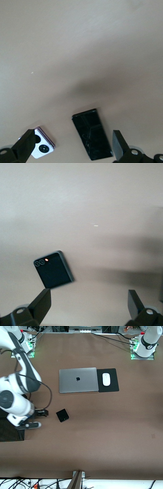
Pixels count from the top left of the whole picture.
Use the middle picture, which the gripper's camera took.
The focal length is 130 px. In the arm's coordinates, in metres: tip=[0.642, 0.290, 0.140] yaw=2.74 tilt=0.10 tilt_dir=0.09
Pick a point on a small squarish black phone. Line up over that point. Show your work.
Small squarish black phone: pixel (53, 269)
Where the gripper would land: (99, 260)
Offset right in the image ≈ -0.107 m
Offset up in the image ≈ -0.021 m
Image right, in the arm's axes = (cos(yaw), sin(yaw)) = (cos(2.74), sin(2.74)) = (-0.920, 0.391)
Image up, in the arm's axes = (-sin(yaw), cos(yaw)) = (-0.391, -0.920)
Move = offset right × image right + offset up × image up = -0.107 × (-0.920, 0.391) + (-0.021) × (-0.391, -0.920) = (0.107, -0.023) m
New position = tip + move = (0.642, 0.290) + (0.107, -0.023) = (0.749, 0.267) m
Distance to move = √(0.107² + (-0.023)²) = 0.109 m
Already lined up (within 0.02 m)? 0.109 ≥ 0.02, so no
